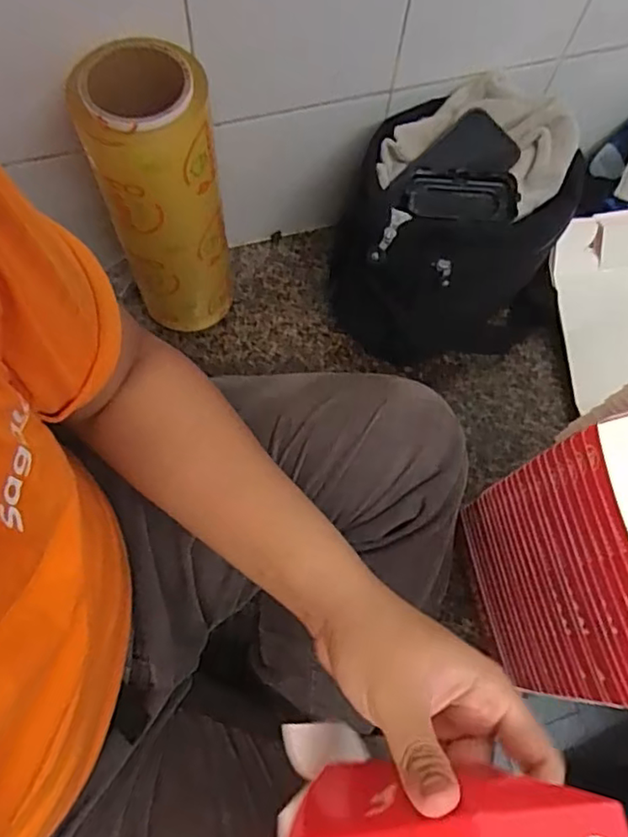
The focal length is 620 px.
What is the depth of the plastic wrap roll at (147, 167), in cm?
61.5
